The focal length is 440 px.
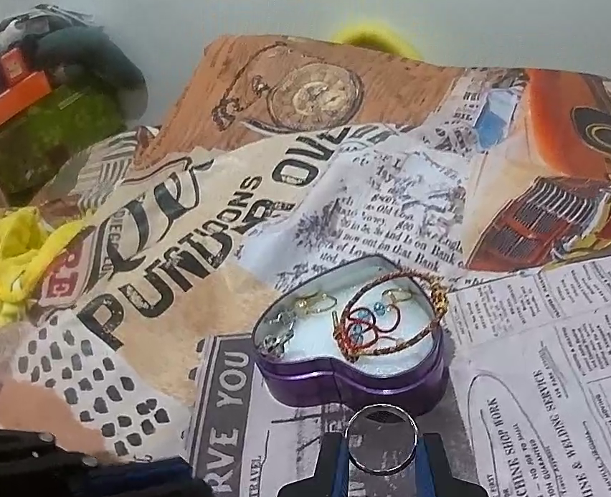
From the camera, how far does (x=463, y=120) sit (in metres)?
0.603

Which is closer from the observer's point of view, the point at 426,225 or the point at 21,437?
the point at 21,437

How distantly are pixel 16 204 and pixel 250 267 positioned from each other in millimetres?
1724

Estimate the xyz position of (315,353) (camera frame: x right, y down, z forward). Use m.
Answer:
(0.005, 0.053, 0.222)

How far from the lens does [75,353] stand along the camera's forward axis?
9.58 inches

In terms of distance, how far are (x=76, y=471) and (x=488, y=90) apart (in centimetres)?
73.3

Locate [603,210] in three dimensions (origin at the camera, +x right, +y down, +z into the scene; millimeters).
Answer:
(245, -44, 312)

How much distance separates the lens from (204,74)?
69.1 cm

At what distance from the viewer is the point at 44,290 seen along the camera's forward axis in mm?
391

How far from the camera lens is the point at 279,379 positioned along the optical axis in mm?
219

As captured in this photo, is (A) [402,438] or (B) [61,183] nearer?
(A) [402,438]

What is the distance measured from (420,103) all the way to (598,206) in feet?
1.221

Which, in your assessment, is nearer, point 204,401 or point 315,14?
point 204,401

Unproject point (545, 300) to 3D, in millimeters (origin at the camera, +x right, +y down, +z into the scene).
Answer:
(147, 28, 244)

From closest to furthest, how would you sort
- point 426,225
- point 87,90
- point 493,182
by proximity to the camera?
point 426,225
point 493,182
point 87,90

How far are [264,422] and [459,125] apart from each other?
0.442 m

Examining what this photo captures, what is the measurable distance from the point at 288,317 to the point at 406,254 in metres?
0.099

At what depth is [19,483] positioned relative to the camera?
13.2 centimetres

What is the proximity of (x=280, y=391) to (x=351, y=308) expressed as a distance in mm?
60

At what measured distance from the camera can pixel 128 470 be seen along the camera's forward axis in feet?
0.511

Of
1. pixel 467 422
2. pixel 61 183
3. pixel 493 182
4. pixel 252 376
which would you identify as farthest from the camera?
pixel 61 183

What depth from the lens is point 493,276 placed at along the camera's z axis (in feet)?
0.887

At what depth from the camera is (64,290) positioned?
1.256 feet
